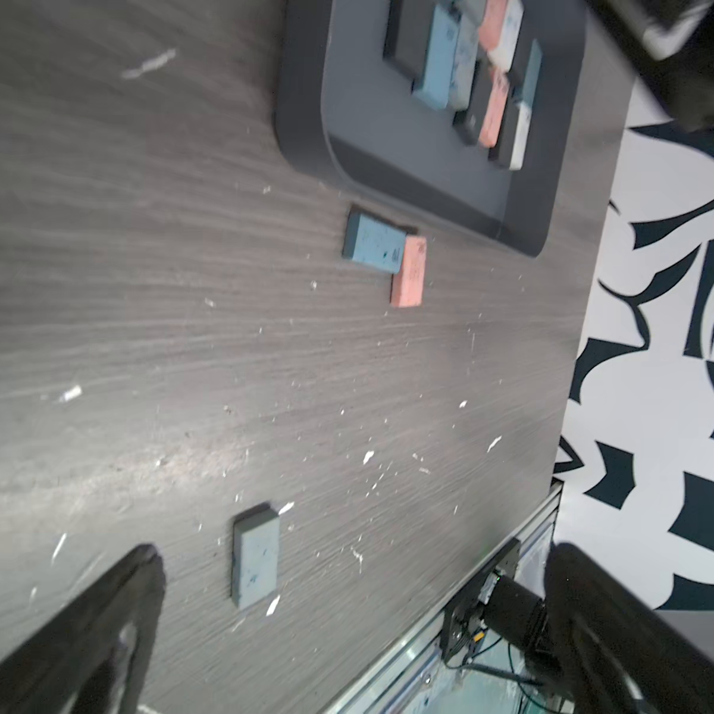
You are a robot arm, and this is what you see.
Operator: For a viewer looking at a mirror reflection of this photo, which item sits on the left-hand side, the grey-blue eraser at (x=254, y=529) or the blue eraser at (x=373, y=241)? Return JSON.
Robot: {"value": "the blue eraser"}
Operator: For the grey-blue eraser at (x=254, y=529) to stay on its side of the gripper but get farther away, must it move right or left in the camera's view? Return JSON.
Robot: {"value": "left"}
